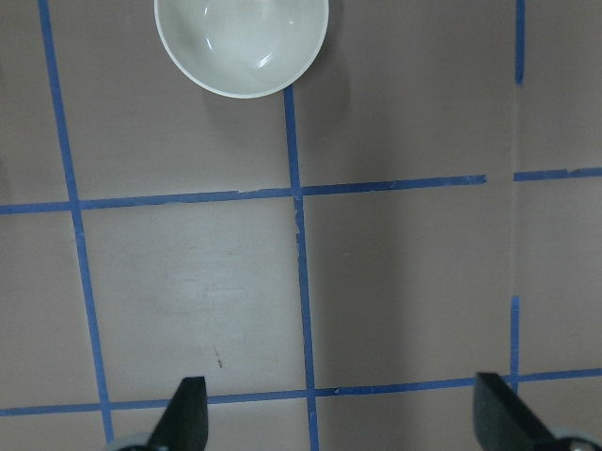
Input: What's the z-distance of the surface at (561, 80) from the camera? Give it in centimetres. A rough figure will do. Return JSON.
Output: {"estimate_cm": 45}
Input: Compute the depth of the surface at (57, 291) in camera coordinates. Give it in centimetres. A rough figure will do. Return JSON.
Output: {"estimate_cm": 48}
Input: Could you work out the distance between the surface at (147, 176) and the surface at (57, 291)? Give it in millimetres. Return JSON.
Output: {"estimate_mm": 166}
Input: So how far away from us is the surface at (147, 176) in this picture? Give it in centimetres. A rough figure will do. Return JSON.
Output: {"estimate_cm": 46}
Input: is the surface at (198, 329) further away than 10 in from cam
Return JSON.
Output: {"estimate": true}
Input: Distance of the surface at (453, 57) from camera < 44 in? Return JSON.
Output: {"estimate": true}
